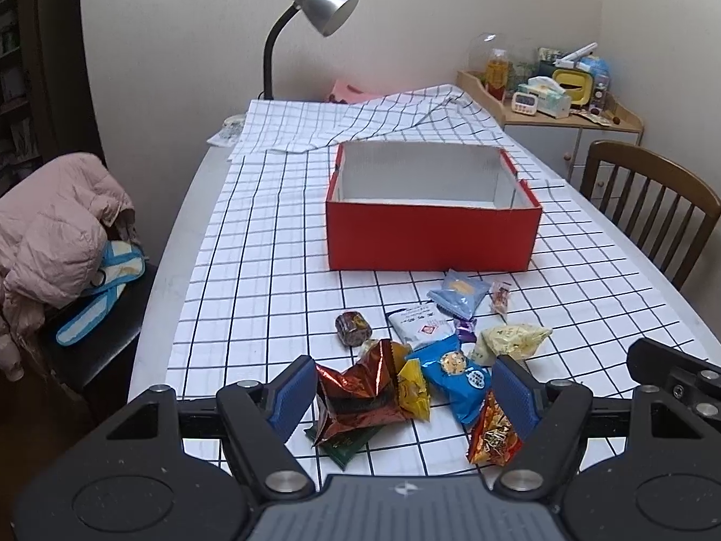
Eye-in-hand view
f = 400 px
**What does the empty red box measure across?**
0.286 meters.

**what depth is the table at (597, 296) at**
0.536 meters.

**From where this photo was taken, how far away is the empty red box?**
0.520 meters.

